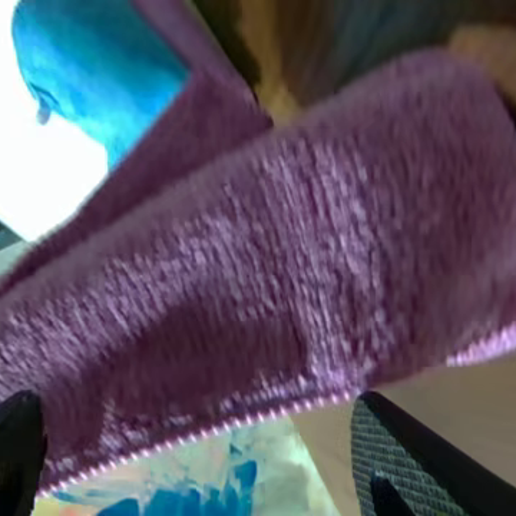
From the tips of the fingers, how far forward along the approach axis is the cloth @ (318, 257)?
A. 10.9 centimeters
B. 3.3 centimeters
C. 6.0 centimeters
B
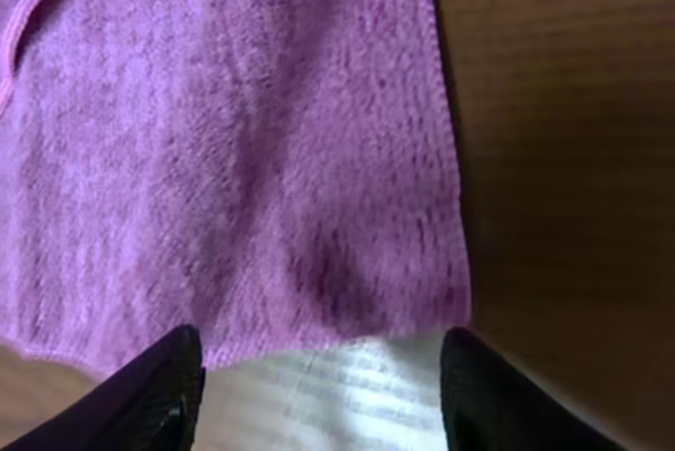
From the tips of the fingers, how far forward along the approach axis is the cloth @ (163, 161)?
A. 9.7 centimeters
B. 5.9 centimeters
B
